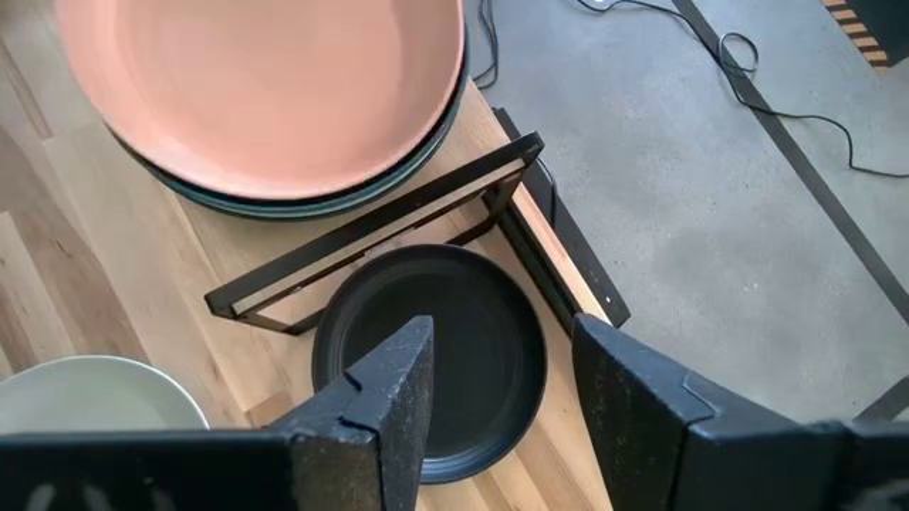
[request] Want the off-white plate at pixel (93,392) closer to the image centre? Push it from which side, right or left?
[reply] left
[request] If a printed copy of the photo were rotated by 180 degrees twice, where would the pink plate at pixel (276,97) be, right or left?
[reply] left
